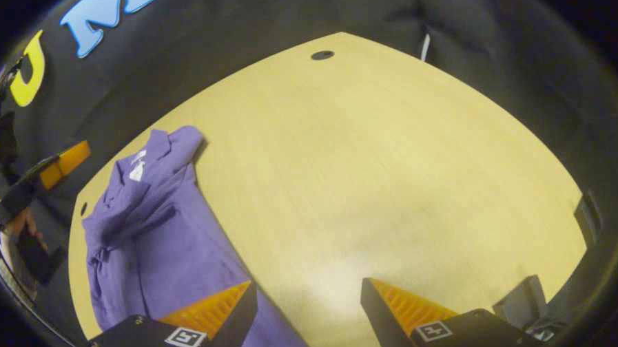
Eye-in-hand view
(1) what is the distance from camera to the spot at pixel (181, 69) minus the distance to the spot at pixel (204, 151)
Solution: 12.7 cm.
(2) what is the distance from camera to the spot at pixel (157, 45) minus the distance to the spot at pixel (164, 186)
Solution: 11.5 cm.
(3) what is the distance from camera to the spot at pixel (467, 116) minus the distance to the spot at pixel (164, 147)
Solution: -15.1 cm.
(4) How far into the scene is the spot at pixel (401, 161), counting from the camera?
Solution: 24.7 cm.
